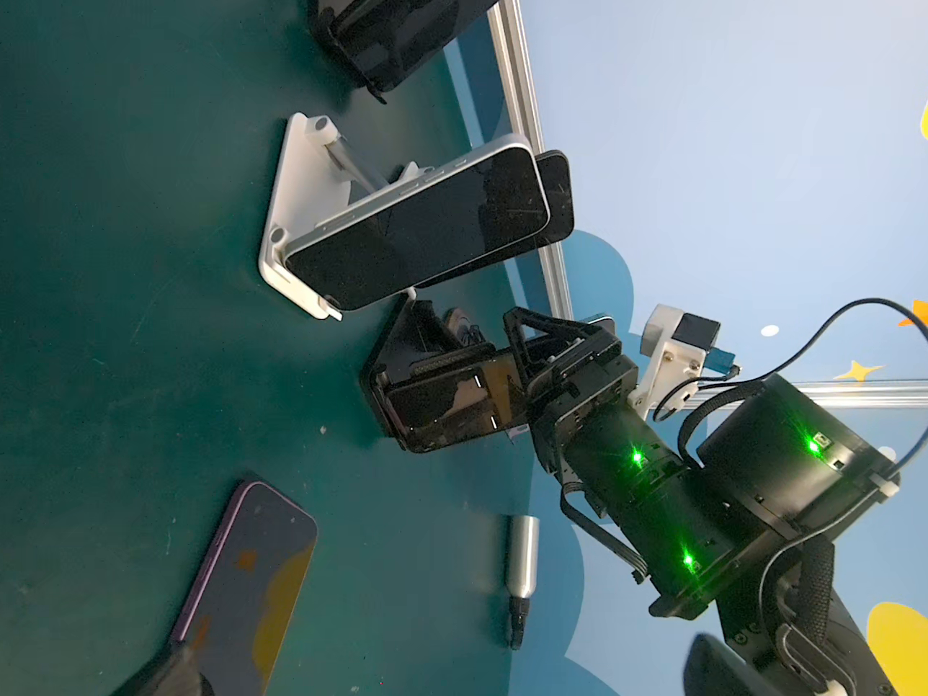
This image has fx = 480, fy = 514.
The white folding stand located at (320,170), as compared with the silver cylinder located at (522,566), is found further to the left in the image.
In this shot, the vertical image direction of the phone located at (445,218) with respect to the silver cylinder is up.
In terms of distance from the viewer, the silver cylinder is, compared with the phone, farther.
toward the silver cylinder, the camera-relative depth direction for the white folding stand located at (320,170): farther
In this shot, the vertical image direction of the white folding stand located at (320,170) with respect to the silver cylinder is up.
